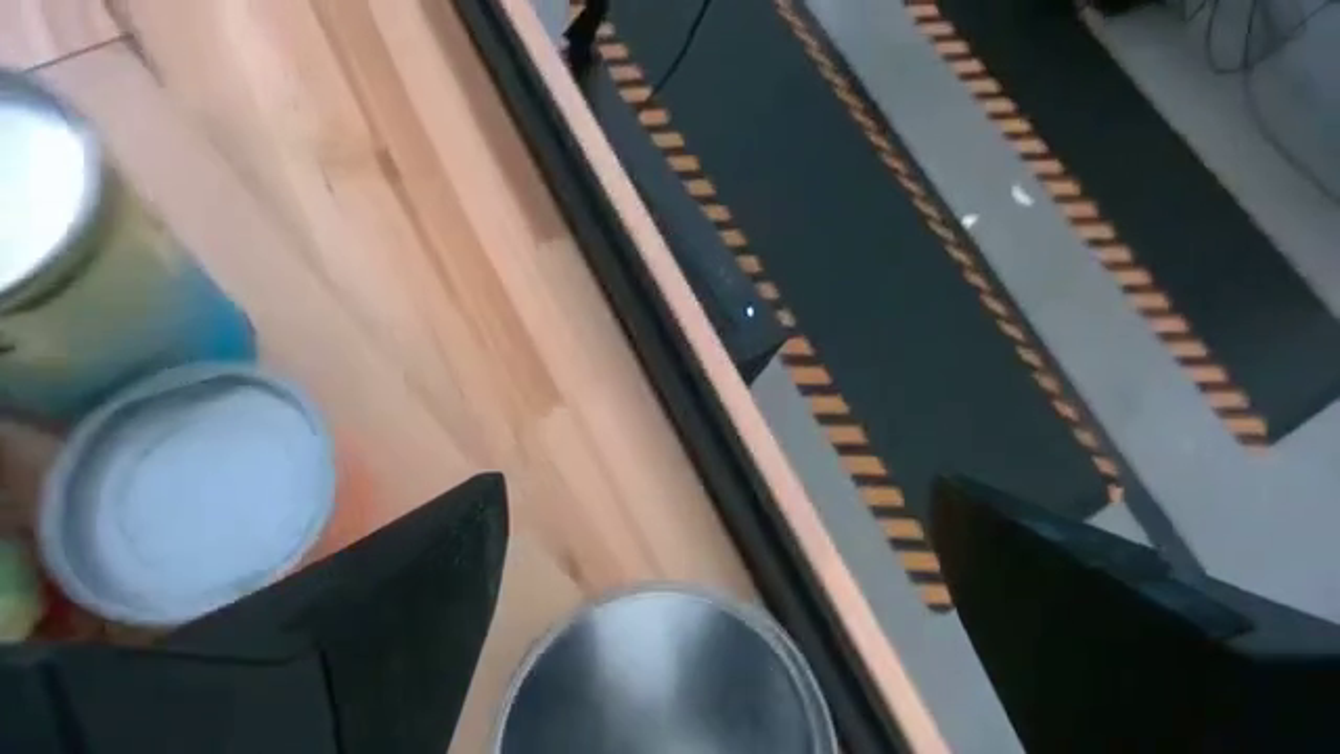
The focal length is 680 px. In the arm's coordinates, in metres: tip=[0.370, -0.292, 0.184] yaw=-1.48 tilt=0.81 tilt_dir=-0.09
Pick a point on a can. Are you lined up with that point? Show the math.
Can: at (118, 313)
Going straight down, the gripper lands at: (608, 614)
Error right in the image ≈ -0.138 m
Error up in the image ≈ 0.056 m
Image right, in the arm's axes = (cos(yaw), sin(yaw)) = (cos(-1.48), sin(-1.48)) = (0.091, -0.996)
Image up, in the arm's axes = (-sin(yaw), cos(yaw)) = (0.996, 0.091)
Move = error right · image right + error up · image up = -0.138 · (0.091, -0.996) + 0.056 · (0.996, 0.091) = (0.043, 0.143) m
New position = tip + move = (0.370, -0.292) + (0.043, 0.143) = (0.413, -0.149) m
Length of the move = √(0.043² + 0.143²) = 0.149 m
Lined up (within 0.02 m)? 0.149 ≥ 0.02, so no
